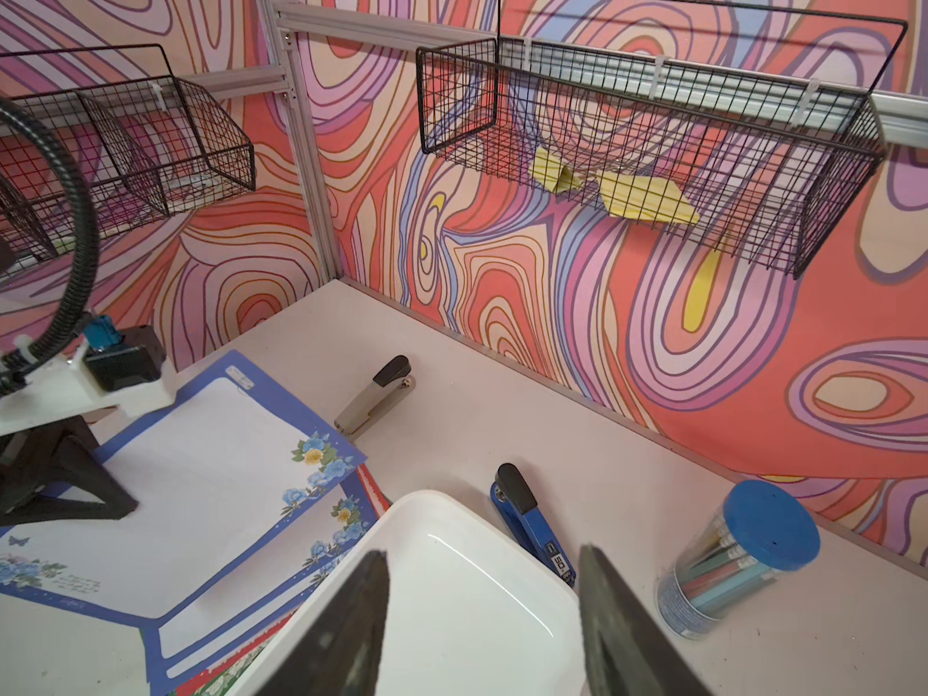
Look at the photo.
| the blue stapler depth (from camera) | 50 centimeters |
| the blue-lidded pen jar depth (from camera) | 31 centimeters |
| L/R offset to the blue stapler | 3 centimeters right |
